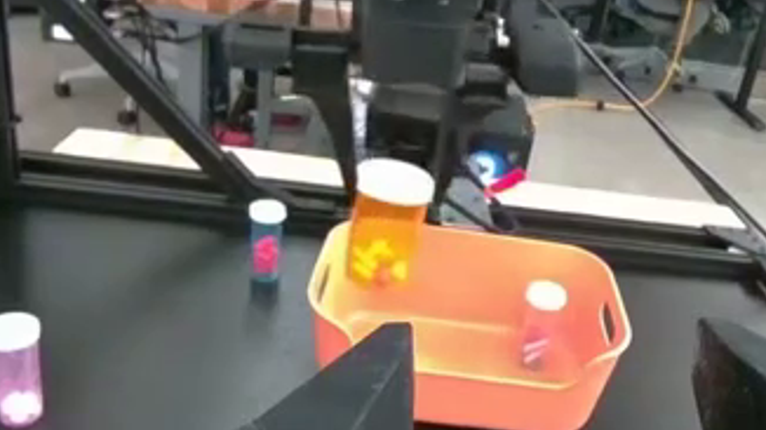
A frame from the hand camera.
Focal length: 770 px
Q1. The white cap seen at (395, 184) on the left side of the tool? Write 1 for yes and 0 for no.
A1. 1

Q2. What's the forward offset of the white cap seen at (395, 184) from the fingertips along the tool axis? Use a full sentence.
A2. The approach-axis offset between the TCP and the white cap seen at (395, 184) is 306 millimeters.

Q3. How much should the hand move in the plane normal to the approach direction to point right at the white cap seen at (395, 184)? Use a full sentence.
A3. In the tool frame, pointing the fingers straight at the white cap seen at (395, 184) calls for a shift of 68 millimeters to the left and 69 millimeters down.

